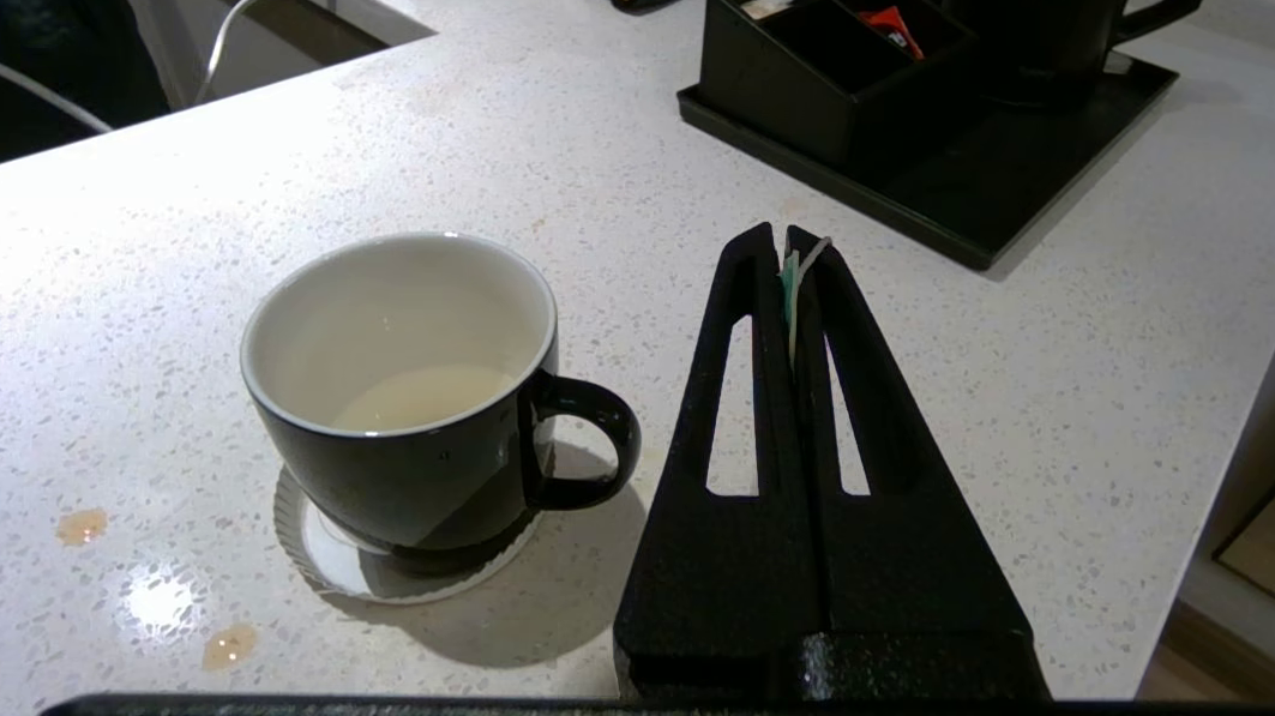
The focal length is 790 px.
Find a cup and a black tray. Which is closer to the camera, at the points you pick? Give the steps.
Cup: at (409, 390), depth ~ 27.1 cm
Black tray: at (964, 192), depth ~ 48.6 cm
Compare the depths: 27.1 < 48.6
Closer to the camera: cup
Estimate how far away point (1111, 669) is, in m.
0.27
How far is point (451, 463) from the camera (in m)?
0.23
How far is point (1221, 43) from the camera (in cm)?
73.7
